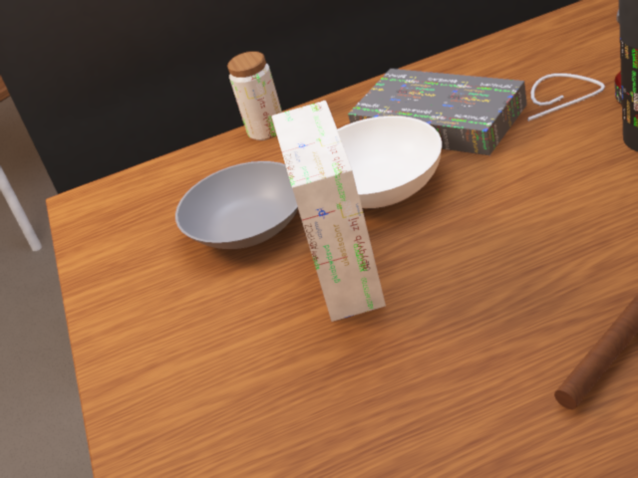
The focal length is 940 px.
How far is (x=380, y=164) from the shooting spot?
1350 millimetres

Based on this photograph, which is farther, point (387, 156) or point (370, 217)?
point (387, 156)

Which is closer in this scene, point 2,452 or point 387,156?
point 387,156

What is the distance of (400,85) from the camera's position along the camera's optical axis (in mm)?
1443

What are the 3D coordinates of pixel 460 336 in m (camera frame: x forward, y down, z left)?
(1.053, 0.109, -0.158)

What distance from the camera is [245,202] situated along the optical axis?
4.428 ft

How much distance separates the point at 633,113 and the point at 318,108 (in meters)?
0.42

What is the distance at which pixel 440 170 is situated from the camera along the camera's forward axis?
1.31 m

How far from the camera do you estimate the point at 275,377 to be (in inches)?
41.97

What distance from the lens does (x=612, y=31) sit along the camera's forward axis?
4.964 ft

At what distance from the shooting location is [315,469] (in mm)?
951

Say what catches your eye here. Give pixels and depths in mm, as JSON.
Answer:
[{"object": "bowl", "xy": [238, 205], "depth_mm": 1349}]

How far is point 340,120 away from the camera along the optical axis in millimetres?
1482

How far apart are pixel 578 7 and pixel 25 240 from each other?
1.73 metres

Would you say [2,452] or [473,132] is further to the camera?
[2,452]

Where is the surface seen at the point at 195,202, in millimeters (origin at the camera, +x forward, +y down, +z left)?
(1331, -52, 175)

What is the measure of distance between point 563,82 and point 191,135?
2.380 ft

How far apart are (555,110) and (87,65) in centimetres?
82.3
